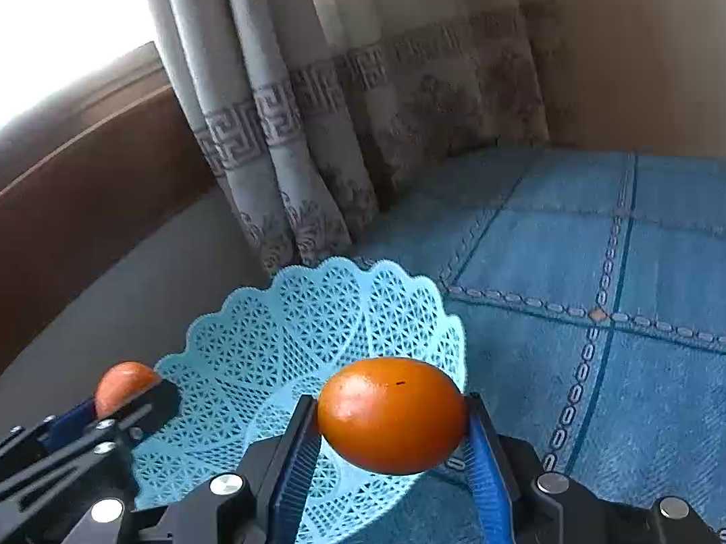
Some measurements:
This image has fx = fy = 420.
For a 3 cm opening, is the smooth orange fruit at (392, 415) narrow enough? Return JSON.
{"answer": false}
how far the light-blue lattice basket at (271, 345) from the blue quilted cloth at (628, 296)
(Unit: centimeters) Return JSON.
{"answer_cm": 26.2}
